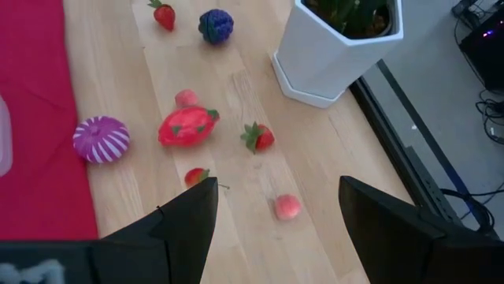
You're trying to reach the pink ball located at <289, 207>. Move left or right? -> Right.
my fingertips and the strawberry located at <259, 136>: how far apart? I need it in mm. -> About 219 millimetres.
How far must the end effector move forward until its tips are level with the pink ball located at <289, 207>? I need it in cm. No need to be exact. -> About 16 centimetres.
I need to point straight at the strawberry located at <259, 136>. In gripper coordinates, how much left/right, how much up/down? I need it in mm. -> Left by 3 millimetres, then down by 51 millimetres.
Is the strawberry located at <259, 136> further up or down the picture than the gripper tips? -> Up.
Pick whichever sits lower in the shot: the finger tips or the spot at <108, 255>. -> The spot at <108, 255>.
